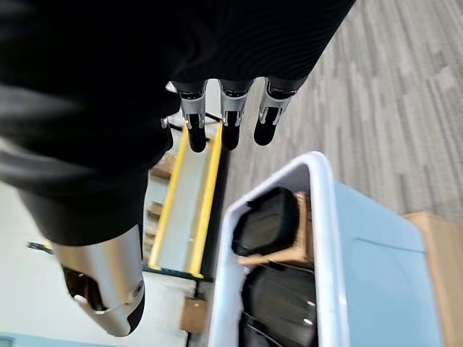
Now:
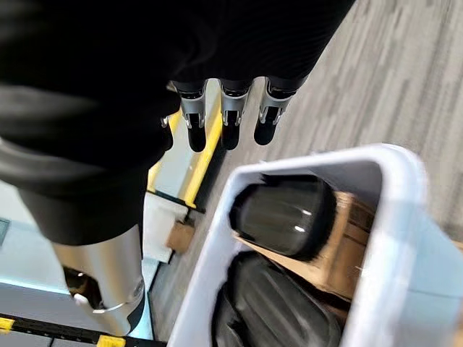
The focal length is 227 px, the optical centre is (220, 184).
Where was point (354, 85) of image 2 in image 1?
[304, 134]
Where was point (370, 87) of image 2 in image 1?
[315, 133]
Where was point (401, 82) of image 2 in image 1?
[334, 123]
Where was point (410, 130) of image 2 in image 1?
[353, 153]
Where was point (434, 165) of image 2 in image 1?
[379, 173]
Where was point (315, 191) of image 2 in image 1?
[282, 200]
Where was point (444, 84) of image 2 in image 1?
[363, 116]
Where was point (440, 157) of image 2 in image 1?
[381, 165]
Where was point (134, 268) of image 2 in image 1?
on the gripper
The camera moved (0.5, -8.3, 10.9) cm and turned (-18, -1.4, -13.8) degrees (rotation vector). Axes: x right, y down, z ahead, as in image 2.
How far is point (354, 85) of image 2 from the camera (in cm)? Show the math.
Match in image 1: (304, 134)
Lens distortion: small
Without the rotation = (304, 134) rotated by (18, 1.4, 13.8) degrees = (340, 77)
Parallax in x = 340 - 354 = -14 px
Pixels from centre = 340 - 220 = 120 px
Depth = (focal length * move right - pixels from centre * move ahead) / parallax = (227 * 0.5 - 120 * 10.9) / (-14) = (113.5 - 1308) / (-14) = -1194.5 / (-14) = 85.3 cm
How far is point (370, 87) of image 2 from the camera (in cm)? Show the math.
Match in image 1: (315, 133)
Lens distortion: small
Without the rotation = (315, 133) rotated by (18, 1.4, 13.8) degrees = (353, 79)
Parallax in x = 353 - 370 = -17 px
Pixels from centre = 353 - 220 = 133 px
Depth = (focal length * move right - pixels from centre * move ahead) / parallax = (227 * 0.5 - 133 * 10.9) / (-17) = (113.5 - 1449.7) / (-17) = -1336.2 / (-17) = 78.6 cm
